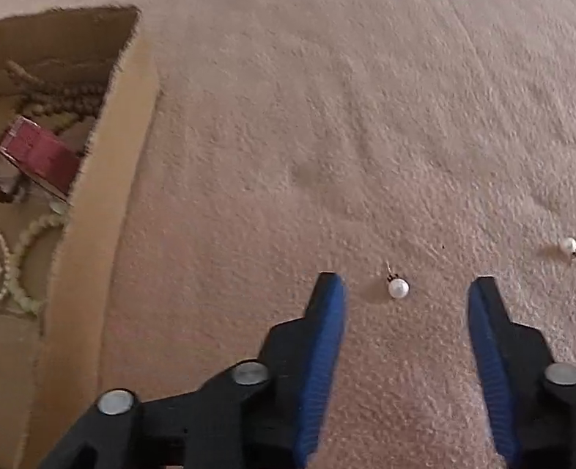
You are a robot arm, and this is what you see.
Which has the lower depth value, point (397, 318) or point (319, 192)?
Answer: point (397, 318)
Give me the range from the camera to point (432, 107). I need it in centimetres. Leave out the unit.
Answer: 25.4
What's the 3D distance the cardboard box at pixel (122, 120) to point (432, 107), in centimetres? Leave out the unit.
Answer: 17.8
